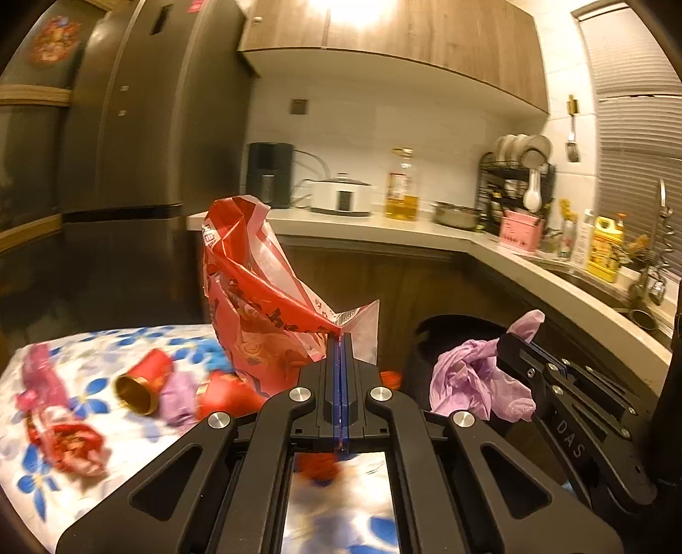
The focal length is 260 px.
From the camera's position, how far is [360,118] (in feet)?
3.92

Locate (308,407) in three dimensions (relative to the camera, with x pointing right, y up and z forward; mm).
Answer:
(-10, -41, 77)

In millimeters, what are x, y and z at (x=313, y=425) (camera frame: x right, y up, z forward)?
(-8, -45, 71)

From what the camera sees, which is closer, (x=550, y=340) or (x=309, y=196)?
(x=550, y=340)

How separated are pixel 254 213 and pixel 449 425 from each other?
0.455ft

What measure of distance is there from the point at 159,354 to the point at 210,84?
0.94 m

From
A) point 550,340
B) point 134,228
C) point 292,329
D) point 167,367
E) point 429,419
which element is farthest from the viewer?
point 134,228

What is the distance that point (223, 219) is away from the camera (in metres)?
0.13

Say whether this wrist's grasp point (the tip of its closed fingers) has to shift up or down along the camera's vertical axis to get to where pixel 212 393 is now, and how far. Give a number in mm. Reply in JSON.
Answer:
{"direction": "down", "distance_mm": 82}

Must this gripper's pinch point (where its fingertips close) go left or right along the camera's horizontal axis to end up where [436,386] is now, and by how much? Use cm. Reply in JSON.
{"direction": "right", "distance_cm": 7.3}

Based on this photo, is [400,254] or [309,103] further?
[309,103]

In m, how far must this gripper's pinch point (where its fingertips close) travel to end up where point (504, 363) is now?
0.12

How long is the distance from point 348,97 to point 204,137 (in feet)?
2.60

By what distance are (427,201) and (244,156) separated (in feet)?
3.37

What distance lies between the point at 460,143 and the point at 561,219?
70.0 cm

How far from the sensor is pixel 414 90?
113.5 cm

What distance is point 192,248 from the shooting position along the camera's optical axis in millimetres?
840

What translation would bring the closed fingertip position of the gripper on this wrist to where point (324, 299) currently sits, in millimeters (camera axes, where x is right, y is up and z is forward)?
(-52, -37, 785)

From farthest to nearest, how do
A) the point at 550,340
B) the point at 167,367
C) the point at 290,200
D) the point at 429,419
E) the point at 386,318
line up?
the point at 290,200 > the point at 386,318 > the point at 550,340 > the point at 167,367 > the point at 429,419

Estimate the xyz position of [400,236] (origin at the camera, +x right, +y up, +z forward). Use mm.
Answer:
(198, 136, 830)

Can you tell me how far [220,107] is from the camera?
0.82 m

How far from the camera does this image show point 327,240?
33.40 inches

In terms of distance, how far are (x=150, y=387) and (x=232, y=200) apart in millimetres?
243

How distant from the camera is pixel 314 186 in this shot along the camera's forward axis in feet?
3.49

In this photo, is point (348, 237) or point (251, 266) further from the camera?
point (348, 237)

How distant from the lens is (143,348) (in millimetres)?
350

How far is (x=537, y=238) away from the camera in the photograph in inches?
28.86
